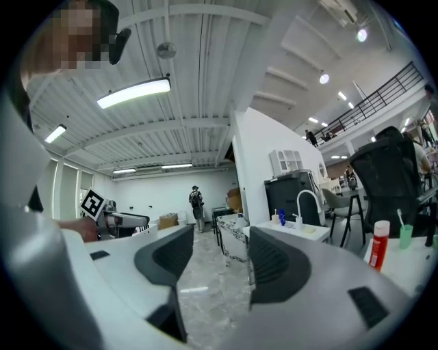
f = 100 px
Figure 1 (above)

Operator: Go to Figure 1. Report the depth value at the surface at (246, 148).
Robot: 1.53 metres.
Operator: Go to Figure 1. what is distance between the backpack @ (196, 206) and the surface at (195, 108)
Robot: 3.00 metres.
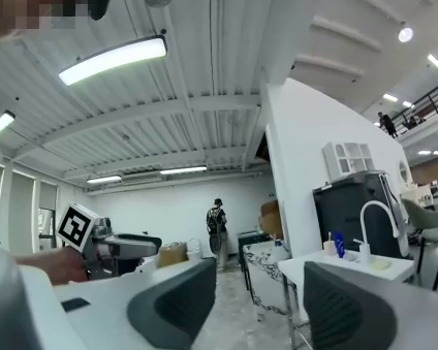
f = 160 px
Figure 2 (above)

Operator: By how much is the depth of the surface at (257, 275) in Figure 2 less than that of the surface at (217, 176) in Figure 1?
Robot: 3.53 metres.
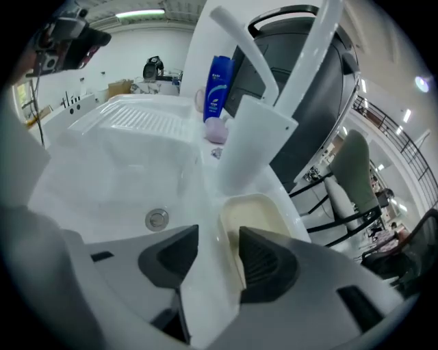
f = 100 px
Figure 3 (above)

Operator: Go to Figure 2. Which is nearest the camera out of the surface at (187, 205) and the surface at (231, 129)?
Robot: The surface at (231, 129).
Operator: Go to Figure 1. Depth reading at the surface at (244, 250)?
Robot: 1.47 metres.
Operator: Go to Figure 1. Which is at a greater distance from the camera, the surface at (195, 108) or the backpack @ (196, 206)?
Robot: The backpack @ (196, 206).
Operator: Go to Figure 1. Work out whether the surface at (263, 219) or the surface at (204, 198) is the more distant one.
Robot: The surface at (204, 198).
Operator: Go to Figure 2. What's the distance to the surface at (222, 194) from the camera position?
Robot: 4.75 metres.
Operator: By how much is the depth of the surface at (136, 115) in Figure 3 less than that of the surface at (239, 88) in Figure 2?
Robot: 1.79 metres.
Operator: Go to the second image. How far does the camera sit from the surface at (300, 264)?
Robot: 0.83 metres.
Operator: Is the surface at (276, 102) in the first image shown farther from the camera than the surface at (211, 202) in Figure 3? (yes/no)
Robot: Yes.
